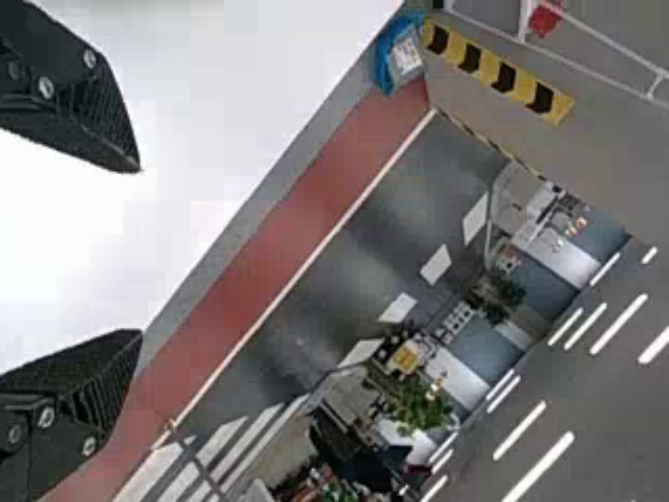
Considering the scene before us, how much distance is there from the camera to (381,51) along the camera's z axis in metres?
2.024

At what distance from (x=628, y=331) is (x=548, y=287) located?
6803mm

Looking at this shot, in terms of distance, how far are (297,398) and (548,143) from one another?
4826 millimetres

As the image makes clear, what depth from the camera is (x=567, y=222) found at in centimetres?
1199.0

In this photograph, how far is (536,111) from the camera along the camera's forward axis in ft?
6.711

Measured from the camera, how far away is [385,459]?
6063mm

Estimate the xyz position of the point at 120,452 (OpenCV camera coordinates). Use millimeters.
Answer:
(-1393, 1311, 2850)

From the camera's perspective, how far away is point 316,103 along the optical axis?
54.4cm

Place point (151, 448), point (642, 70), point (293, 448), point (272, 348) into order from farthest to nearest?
point (293, 448) → point (272, 348) → point (151, 448) → point (642, 70)

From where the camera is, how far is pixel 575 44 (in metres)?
1.989

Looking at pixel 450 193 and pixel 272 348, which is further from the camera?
pixel 450 193

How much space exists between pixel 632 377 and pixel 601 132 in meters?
4.689

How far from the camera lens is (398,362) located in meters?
8.554

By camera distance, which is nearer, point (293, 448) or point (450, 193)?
point (450, 193)

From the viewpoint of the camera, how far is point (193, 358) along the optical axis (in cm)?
275.9

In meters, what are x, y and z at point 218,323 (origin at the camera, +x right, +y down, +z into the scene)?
(-0.696, 0.431, 2.675)

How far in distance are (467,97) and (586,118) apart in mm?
661

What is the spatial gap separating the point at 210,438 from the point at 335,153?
3.093m

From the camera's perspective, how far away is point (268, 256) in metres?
2.618

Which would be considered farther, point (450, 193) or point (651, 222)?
point (450, 193)

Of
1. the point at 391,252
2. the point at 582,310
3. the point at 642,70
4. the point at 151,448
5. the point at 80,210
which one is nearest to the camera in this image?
the point at 80,210

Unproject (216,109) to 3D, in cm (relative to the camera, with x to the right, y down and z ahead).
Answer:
(-11.5, -13.7, 43.3)

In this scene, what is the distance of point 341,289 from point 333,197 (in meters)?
1.648
